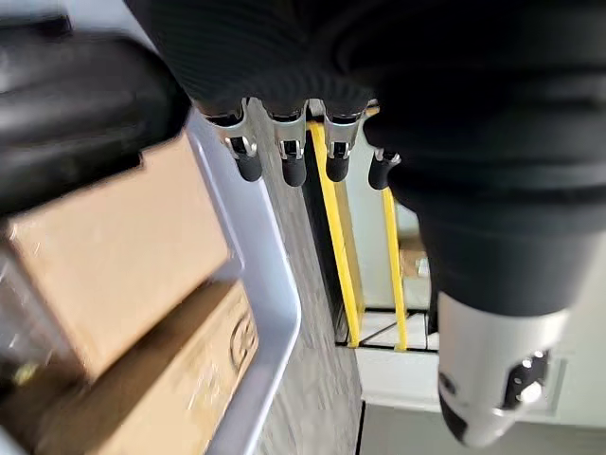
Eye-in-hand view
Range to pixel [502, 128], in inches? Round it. 2 in
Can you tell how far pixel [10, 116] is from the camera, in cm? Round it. 22 cm
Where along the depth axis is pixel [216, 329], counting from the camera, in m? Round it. 0.40 m
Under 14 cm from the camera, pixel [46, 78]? No
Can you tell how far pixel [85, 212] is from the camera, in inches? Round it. 11 in
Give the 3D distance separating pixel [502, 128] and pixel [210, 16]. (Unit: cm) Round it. 6 cm
